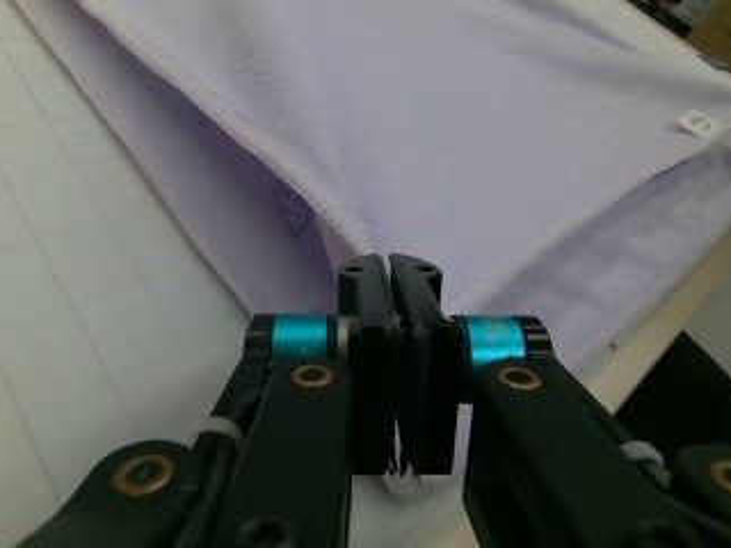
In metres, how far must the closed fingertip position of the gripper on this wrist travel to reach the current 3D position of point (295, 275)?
0.051

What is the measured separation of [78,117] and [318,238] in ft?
0.306

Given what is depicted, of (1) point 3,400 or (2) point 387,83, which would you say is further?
(2) point 387,83

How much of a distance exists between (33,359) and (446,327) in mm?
100

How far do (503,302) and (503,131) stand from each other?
10.4 cm

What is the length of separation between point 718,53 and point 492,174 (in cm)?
316.4

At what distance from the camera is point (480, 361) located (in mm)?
82

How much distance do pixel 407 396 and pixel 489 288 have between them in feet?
0.309

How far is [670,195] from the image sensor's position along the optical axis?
0.279m

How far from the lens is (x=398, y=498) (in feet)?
0.420

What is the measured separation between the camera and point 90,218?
14.4 cm

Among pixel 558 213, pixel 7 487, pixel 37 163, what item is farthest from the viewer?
pixel 558 213

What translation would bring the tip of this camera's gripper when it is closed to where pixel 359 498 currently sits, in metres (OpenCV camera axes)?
(-0.004, 0.049, 0.011)

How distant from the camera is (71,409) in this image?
0.112 m

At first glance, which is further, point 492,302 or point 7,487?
point 492,302

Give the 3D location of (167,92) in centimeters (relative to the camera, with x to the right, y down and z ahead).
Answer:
(-7.7, -7.1, 18.8)

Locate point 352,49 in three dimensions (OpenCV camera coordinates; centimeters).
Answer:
(-0.7, -11.4, 25.1)

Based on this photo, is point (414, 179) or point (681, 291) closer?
point (414, 179)

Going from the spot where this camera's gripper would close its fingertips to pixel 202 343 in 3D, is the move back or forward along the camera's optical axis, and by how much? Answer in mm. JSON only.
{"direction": "forward", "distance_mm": 20}

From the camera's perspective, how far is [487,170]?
22.3cm

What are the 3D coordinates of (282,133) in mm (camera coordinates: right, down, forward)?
(-28, -47, 164)

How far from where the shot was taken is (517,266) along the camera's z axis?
0.181 m

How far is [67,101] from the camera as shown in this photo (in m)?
0.168

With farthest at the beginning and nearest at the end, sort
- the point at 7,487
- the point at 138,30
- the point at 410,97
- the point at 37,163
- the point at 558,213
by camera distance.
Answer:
the point at 410,97
the point at 558,213
the point at 138,30
the point at 37,163
the point at 7,487

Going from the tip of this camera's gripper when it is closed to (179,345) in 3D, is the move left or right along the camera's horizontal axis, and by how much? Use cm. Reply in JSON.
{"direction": "left", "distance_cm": 5.3}

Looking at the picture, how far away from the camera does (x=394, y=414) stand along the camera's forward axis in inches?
3.25
